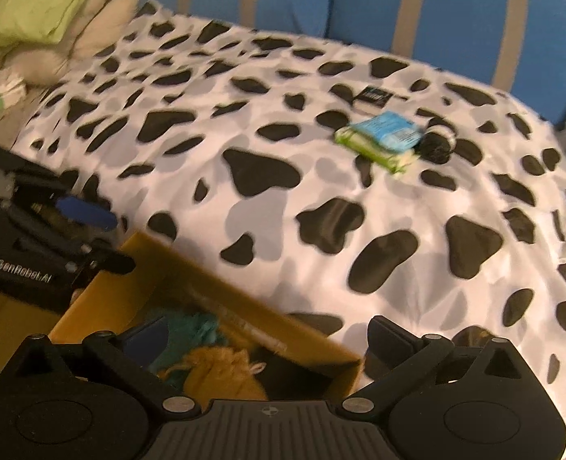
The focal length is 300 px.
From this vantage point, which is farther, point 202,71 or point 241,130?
point 202,71

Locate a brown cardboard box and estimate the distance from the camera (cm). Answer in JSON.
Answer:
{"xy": [233, 299], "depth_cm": 27.2}

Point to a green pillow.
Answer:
[41, 5]

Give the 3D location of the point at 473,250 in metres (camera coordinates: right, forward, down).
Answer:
(0.204, 0.282, 0.020)

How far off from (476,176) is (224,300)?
0.351m

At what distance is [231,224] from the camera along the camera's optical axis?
0.333m

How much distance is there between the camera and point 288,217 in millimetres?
329

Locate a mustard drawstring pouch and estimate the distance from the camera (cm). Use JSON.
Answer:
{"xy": [225, 373], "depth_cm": 27.2}

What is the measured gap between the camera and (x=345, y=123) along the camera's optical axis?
435mm

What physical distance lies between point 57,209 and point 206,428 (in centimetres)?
22.8

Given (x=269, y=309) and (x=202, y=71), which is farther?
(x=202, y=71)

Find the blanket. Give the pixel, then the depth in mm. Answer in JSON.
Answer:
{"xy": [315, 173], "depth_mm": 368}

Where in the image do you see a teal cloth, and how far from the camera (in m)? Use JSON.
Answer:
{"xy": [196, 328], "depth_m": 0.313}

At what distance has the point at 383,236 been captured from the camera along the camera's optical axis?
0.995 feet

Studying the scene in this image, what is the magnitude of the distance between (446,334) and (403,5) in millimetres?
618

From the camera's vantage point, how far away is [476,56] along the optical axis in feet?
1.489

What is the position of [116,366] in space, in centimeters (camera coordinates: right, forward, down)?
(-4.3, 6.5, 3.5)

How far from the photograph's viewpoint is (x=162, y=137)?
0.421 meters

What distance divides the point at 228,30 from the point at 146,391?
0.849 metres

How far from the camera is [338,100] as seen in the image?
482mm

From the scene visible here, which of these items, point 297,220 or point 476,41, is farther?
point 476,41

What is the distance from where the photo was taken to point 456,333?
0.244m
